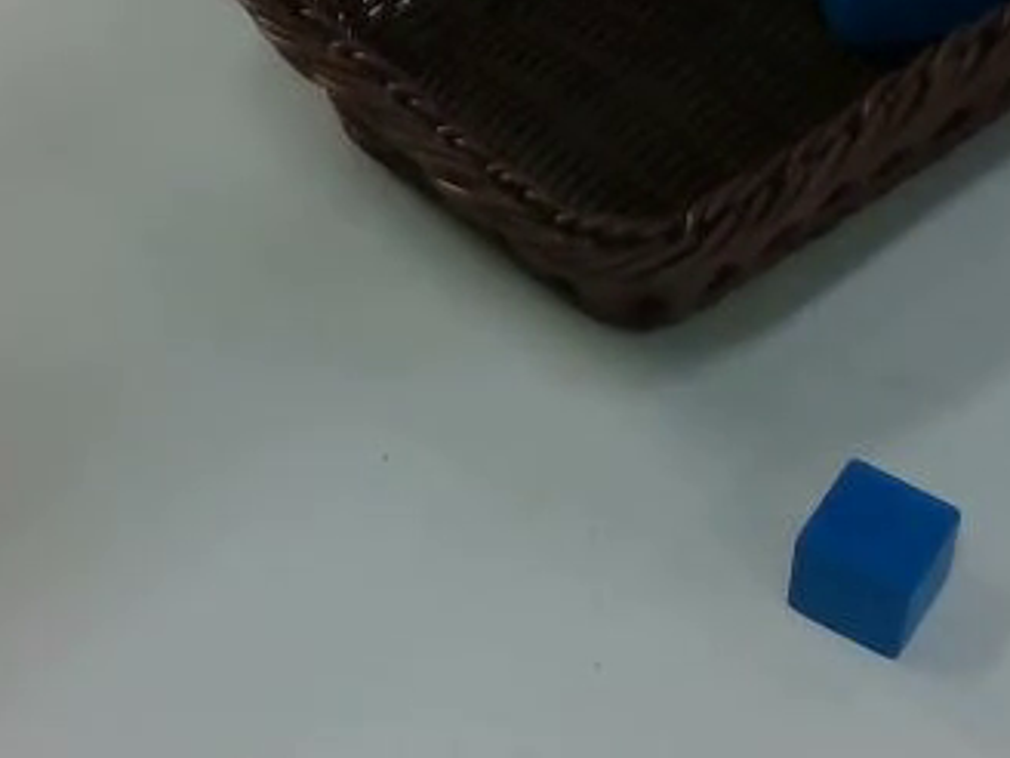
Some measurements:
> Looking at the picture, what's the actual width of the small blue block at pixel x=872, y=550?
3.3 centimeters
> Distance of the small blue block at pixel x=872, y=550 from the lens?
42.9 centimeters
